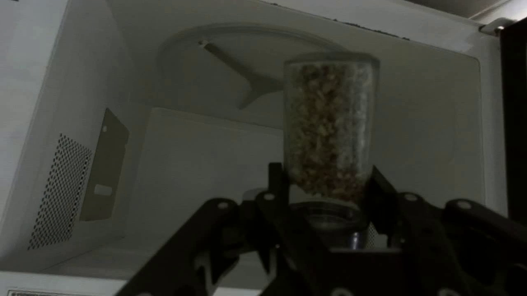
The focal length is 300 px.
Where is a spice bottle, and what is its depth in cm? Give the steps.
Pixel: (331, 127)
Edge pixels: (329, 228), (331, 53)
Size in the image = sqrt((331 - 329)**2 + (228 - 53)**2) = 175 px
Actual size ~ 7.7 cm
Depth = focal length * actual size / size in the image = 300 * 7.7 / 175 = 13.2 cm
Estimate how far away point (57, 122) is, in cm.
22.2
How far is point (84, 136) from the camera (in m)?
0.274
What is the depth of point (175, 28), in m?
0.299
